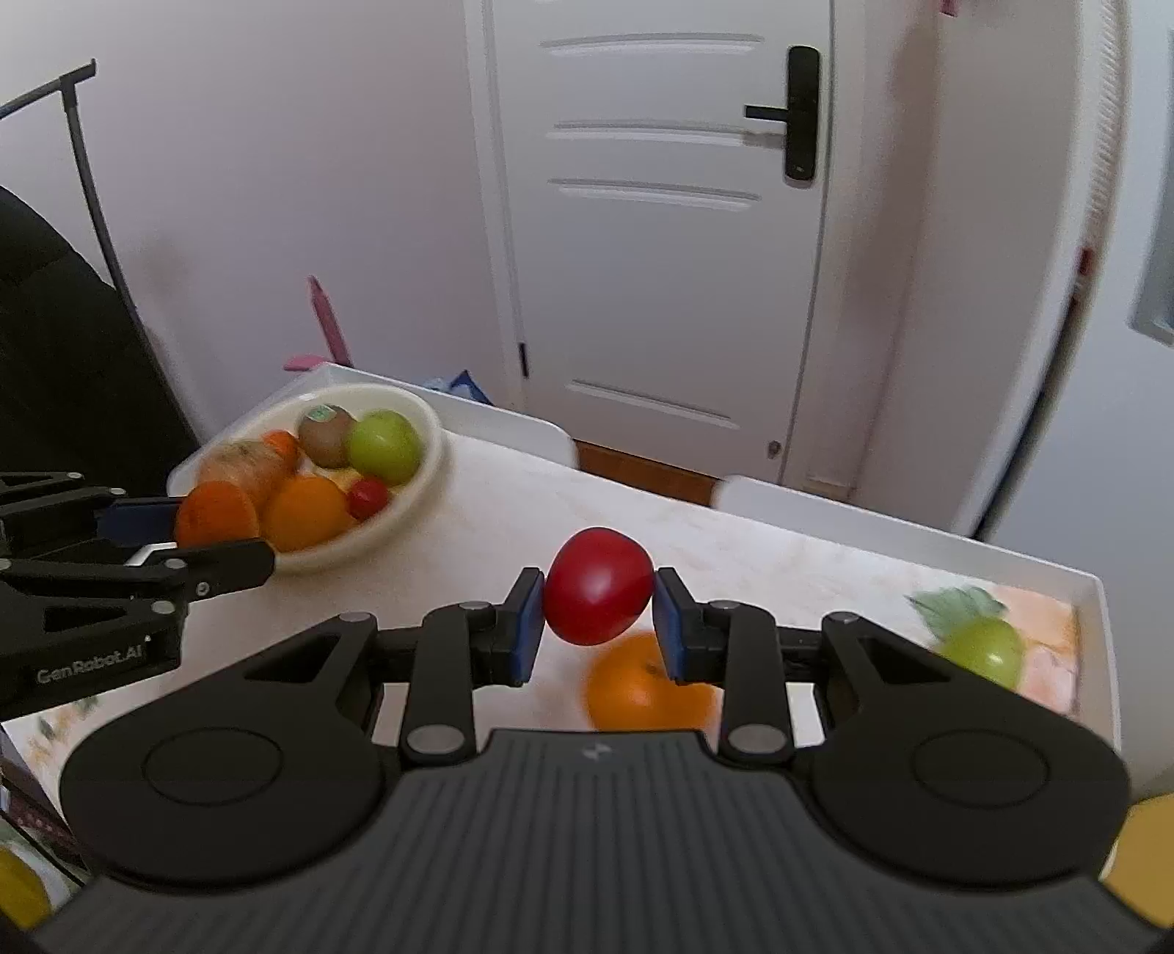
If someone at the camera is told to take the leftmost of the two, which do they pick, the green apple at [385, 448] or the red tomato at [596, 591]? The green apple.
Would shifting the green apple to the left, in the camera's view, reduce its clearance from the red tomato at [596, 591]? No.
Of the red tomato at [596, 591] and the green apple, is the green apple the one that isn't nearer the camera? Yes.
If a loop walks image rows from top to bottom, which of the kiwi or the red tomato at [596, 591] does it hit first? The kiwi.
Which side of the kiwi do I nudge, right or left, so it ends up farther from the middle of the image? Right.
